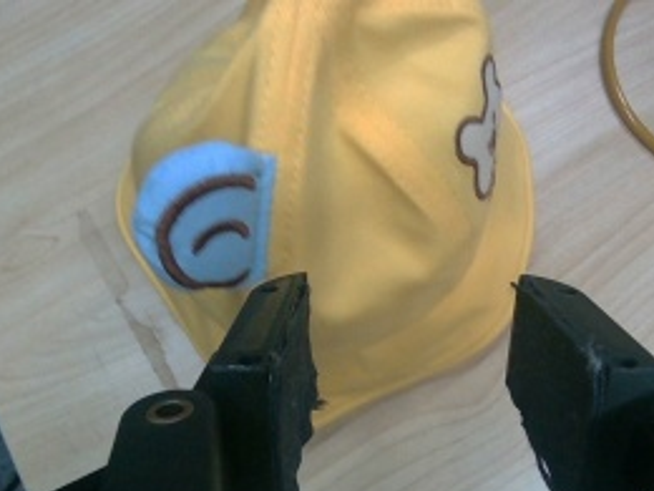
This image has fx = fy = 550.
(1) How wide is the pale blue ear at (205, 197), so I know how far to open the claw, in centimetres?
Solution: approximately 3.6 centimeters
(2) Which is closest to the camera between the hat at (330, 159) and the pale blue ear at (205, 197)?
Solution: the pale blue ear
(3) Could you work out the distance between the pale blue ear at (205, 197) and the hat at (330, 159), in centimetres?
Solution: approximately 4.7 centimeters
